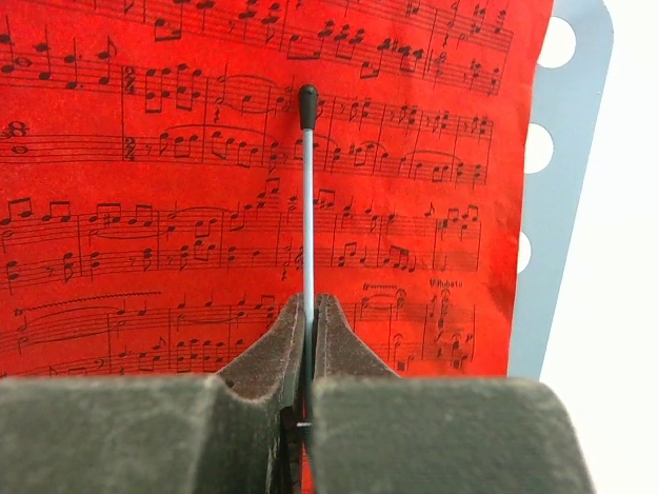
**Question:** How far off is the red sheet near (152, 206) from whoever took this picture? Roughly is fine.
**Answer:** 0.14 meters.

